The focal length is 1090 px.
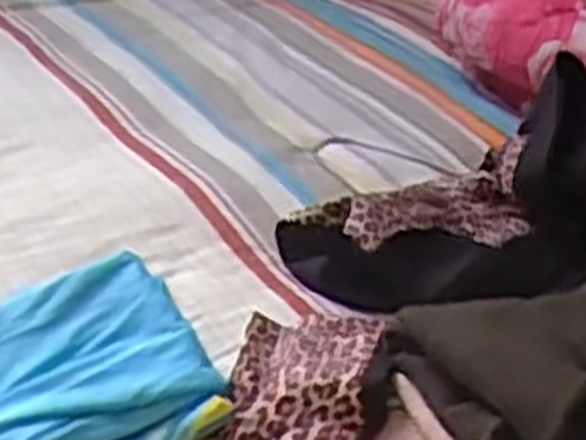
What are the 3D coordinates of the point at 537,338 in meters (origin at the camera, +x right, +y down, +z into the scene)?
(0.165, 0.080, 0.719)

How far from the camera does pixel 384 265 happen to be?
84.9 cm

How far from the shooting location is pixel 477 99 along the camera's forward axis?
1121mm

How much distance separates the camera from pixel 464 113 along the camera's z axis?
1101 millimetres

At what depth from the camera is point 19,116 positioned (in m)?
1.070

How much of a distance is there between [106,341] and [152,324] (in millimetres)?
33

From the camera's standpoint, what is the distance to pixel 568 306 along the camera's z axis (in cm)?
77.9

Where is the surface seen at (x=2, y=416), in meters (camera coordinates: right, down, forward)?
(-0.182, 0.126, 0.729)

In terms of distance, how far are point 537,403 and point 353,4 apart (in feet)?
2.651

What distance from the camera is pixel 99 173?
3.248 ft

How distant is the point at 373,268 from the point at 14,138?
14.68 inches

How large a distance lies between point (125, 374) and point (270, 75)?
1.639 feet

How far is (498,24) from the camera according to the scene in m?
1.089

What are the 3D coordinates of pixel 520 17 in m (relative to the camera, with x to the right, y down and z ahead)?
(0.225, -0.201, 1.072)

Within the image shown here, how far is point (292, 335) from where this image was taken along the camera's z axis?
80.1 centimetres

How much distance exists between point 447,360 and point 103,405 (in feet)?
0.743

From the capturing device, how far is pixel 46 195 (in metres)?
0.961

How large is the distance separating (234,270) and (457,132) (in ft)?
0.979
